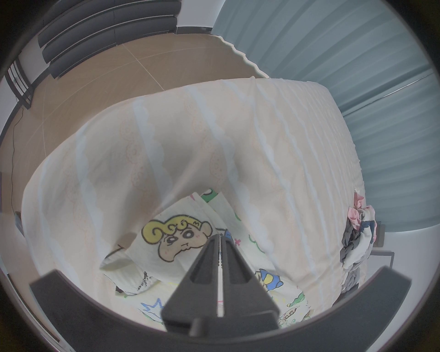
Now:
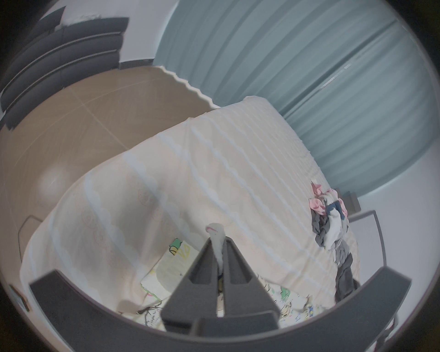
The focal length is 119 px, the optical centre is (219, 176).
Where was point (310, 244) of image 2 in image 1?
[335, 253]
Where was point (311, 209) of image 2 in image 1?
[348, 218]
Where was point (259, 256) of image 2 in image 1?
[295, 240]
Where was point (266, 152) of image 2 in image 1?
[323, 138]
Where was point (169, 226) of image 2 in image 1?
[217, 164]
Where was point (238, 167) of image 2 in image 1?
[297, 138]
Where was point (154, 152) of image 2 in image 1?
[217, 90]
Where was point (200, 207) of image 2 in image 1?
[255, 159]
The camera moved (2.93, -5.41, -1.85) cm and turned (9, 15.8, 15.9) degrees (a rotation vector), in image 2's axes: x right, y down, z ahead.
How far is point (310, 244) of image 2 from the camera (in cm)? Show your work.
Same point in image 1: (335, 253)
Lens distortion: too large to triangulate
Estimated depth: about 30.5 cm
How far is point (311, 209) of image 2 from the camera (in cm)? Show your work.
Same point in image 1: (348, 218)
Lens distortion: too large to triangulate
Estimated depth: about 41.2 cm
